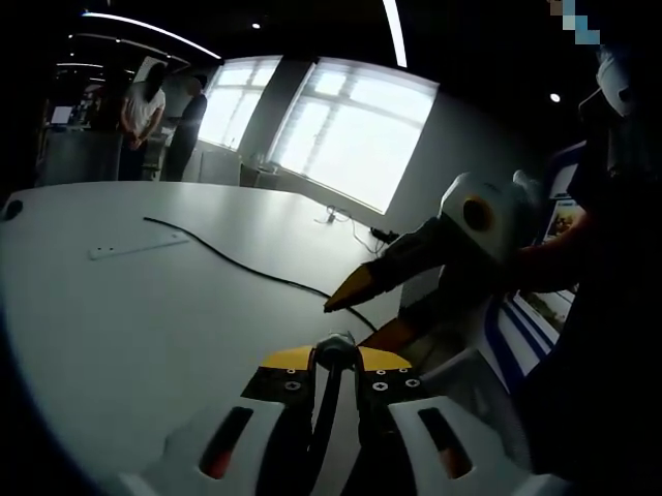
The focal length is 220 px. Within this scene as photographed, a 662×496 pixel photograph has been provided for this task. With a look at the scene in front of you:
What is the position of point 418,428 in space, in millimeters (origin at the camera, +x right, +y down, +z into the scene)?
(24, 52, 45)

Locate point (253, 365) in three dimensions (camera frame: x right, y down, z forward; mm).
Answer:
(-123, 174, 281)

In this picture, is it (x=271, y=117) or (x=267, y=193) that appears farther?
(x=271, y=117)

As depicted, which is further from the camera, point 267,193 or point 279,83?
point 279,83

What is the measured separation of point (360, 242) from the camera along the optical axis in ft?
4.32

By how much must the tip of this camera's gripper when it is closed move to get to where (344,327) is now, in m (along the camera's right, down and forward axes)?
(0.018, 0.116, 0.358)

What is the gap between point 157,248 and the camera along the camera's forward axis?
395 mm

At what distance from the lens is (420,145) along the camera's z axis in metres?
1.98

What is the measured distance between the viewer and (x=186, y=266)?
0.41 m

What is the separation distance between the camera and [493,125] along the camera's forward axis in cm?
160.3

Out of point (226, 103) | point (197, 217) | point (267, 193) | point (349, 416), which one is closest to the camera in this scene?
point (349, 416)

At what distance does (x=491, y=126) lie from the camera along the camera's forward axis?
63.66 inches

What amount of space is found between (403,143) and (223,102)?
327.7 centimetres

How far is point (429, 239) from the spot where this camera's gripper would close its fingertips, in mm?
126

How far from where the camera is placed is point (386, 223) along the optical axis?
2.26m

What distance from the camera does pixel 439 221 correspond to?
0.18m

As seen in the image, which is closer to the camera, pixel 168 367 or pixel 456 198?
pixel 456 198

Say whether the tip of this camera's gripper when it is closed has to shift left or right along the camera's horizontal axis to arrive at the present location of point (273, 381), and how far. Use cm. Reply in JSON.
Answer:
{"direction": "left", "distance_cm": 2.8}

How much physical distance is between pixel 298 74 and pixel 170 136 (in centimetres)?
210.2

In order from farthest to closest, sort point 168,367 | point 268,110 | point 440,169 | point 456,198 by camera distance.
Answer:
point 268,110 → point 440,169 → point 168,367 → point 456,198

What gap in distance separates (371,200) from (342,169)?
19.78 inches

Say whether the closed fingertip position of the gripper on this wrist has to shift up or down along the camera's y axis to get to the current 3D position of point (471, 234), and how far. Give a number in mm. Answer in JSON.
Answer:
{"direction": "up", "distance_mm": 71}

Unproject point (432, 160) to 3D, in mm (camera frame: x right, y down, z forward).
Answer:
(1005, -925, 1961)

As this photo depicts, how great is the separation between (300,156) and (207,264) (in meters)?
2.46

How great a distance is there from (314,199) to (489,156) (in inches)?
81.40

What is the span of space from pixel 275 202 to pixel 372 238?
2.448 feet

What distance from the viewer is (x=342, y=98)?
7.401 ft
